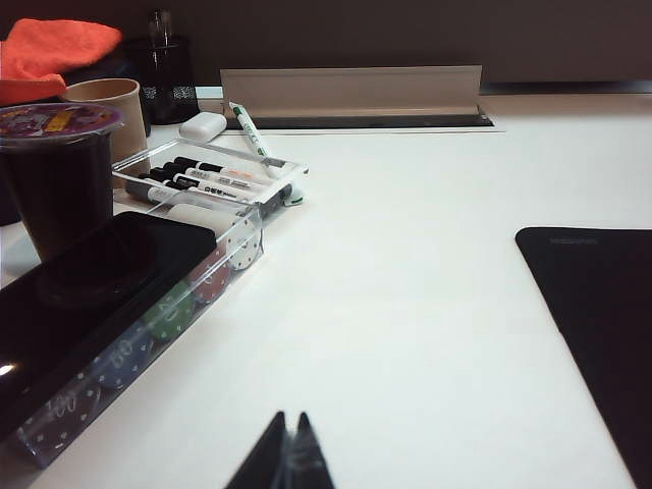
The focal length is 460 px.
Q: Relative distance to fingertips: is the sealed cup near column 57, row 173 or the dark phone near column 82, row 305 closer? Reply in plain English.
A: The dark phone, it's closer.
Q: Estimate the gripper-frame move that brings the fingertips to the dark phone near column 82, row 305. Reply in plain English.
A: The gripper should go 4.8 inches to the left, 2.5 inches down and 5.1 inches forward.
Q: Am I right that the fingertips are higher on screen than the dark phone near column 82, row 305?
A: No.
